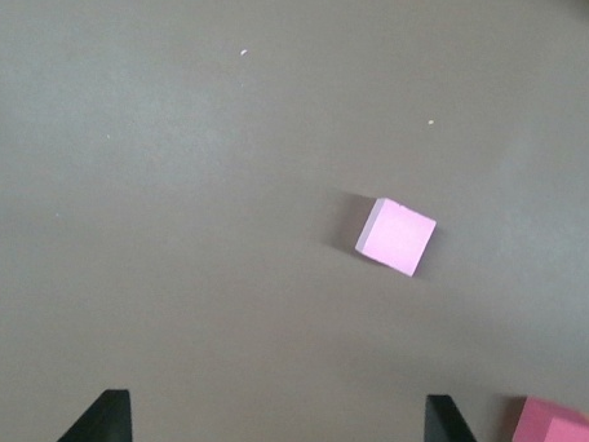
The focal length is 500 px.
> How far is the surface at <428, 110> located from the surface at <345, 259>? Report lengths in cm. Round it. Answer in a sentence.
A string stretched from the surface at <428, 110> to the surface at <345, 259> would measure 20 centimetres.
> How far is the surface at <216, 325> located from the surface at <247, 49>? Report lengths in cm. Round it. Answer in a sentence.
A string stretched from the surface at <216, 325> to the surface at <247, 49> would measure 32 centimetres.
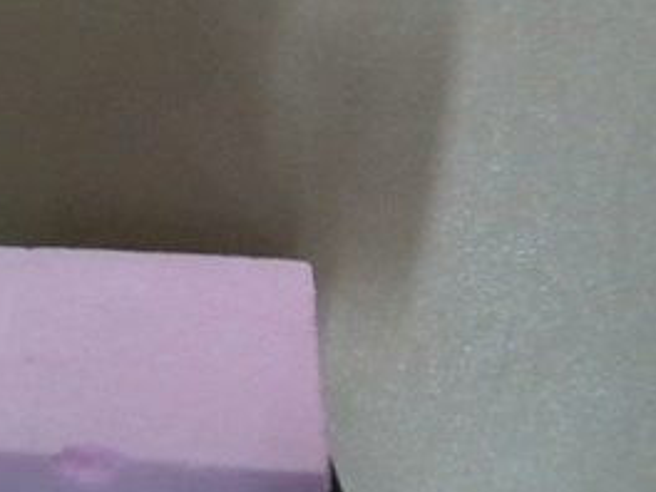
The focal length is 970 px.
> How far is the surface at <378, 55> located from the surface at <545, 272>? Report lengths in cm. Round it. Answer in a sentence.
A string stretched from the surface at <378, 55> to the surface at <545, 272> would measure 5 centimetres.
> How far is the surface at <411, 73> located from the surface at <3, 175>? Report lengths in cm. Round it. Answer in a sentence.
A string stretched from the surface at <411, 73> to the surface at <3, 175> would measure 7 centimetres.
